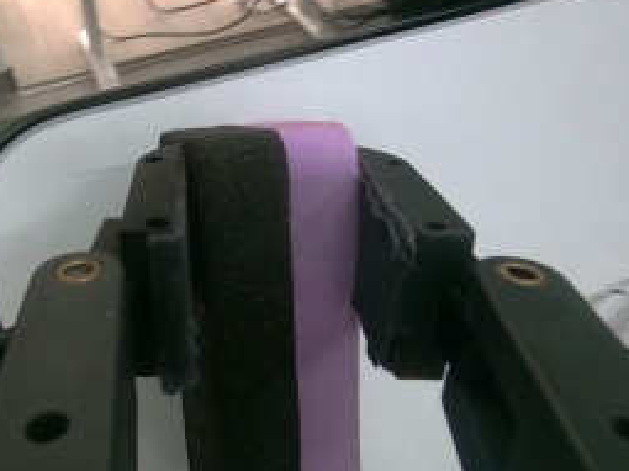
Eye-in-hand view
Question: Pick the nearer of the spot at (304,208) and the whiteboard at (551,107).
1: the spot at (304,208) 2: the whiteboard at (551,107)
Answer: 1

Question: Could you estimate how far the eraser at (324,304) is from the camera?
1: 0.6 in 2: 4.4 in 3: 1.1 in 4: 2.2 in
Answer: 2

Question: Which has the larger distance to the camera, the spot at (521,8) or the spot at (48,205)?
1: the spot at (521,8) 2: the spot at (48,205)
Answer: 1

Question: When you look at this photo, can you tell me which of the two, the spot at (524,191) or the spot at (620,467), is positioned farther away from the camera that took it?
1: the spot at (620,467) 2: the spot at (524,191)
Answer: 2

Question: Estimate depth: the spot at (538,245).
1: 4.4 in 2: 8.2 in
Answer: 2

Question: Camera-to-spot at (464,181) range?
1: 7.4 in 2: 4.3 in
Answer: 1

